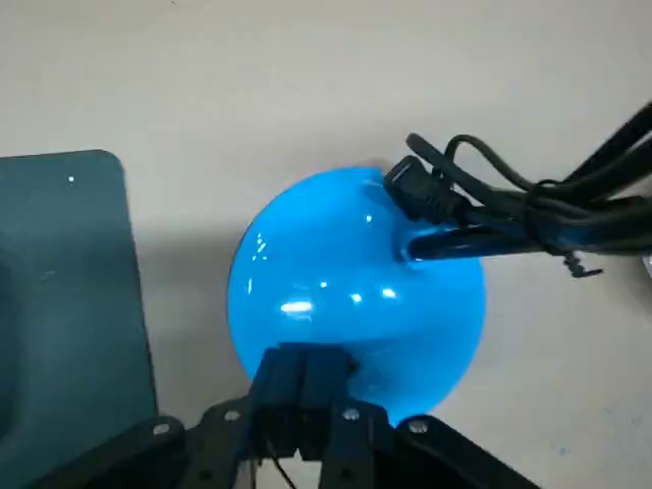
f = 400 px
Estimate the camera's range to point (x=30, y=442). The distance from the camera to point (x=30, y=442) is 17.9 cm.
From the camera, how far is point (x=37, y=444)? Relative to the camera, point (x=37, y=444) sits at a depth of 17.9 cm.
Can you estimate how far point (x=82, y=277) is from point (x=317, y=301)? The real-world distance between point (x=317, y=301) and point (x=82, y=277) is approximately 11.3 cm.
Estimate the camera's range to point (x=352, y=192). Seen from the camera, point (x=352, y=192) lies at a depth of 20.5 cm.
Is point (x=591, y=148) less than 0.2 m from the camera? no
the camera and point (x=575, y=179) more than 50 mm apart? yes
